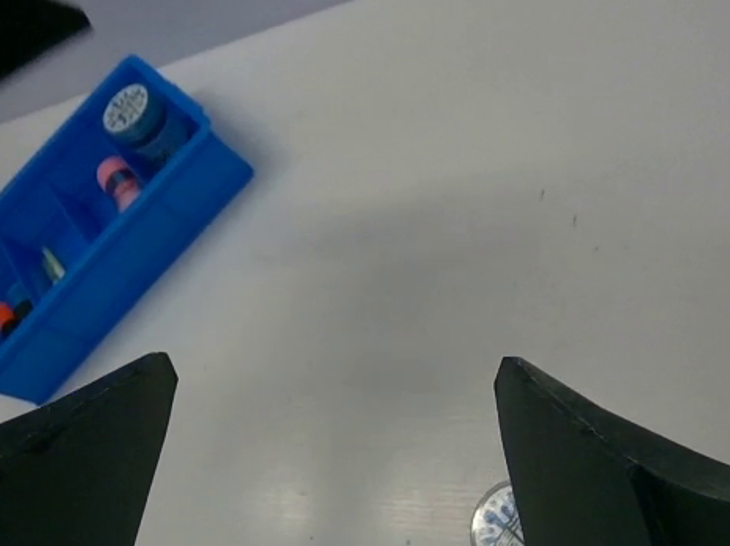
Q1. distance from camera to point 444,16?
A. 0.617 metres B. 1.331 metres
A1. A

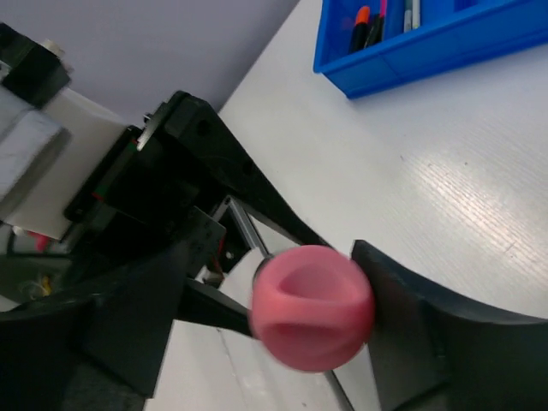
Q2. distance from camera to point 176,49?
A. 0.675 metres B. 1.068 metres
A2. A

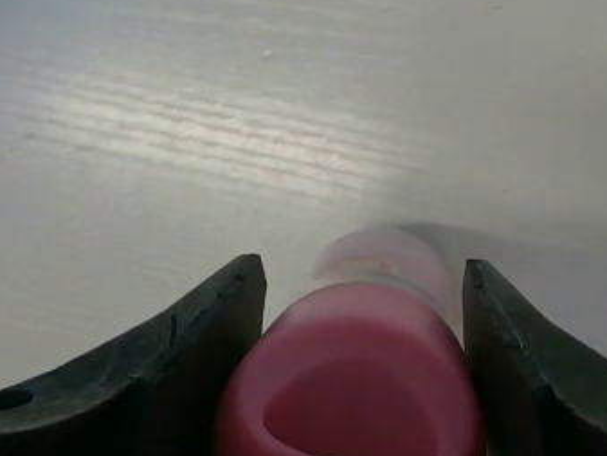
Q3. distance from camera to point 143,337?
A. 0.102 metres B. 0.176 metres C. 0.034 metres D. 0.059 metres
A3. A

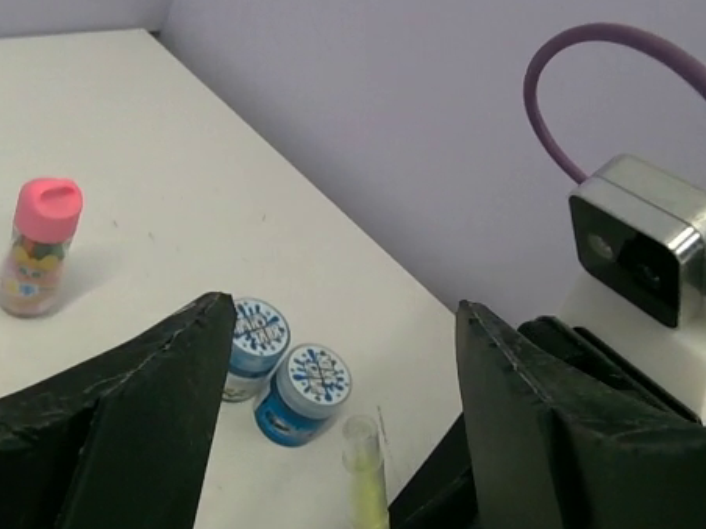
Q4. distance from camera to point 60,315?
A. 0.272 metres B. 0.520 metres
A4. B

